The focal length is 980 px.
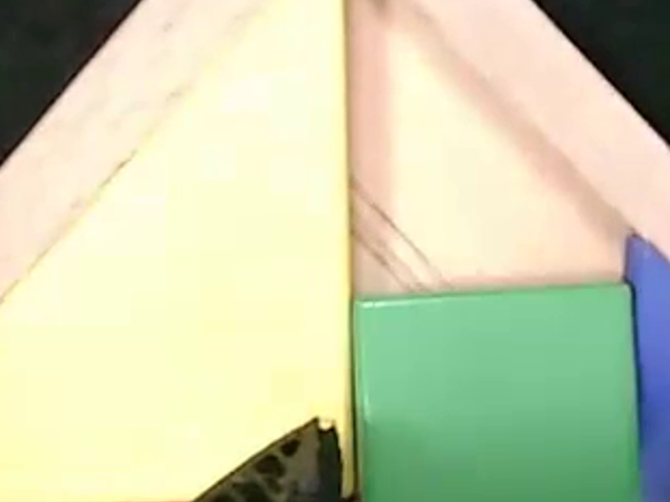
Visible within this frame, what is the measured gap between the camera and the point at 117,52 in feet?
0.39

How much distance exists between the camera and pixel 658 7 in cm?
12.3

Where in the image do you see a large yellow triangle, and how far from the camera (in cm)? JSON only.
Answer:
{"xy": [160, 345], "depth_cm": 12.5}

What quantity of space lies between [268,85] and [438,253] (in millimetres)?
31

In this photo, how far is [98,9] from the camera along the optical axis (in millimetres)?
124

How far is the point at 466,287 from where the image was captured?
12.9 cm

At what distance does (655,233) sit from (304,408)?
0.05 m

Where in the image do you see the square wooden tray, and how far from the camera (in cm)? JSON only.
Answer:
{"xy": [72, 147], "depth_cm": 12.0}

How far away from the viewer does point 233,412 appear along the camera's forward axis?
127 mm

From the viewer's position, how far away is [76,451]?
0.13m

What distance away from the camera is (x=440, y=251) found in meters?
0.13

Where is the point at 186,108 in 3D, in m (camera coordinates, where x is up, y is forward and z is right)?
(0.017, 0.119, -0.017)

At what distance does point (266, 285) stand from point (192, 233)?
0.01 metres

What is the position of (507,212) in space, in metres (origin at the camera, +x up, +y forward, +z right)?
(0.005, 0.126, 0.022)

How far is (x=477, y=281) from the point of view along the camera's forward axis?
12.9 cm

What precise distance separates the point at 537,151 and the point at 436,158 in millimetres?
13

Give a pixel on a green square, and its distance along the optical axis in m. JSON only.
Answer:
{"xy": [498, 425], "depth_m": 0.123}
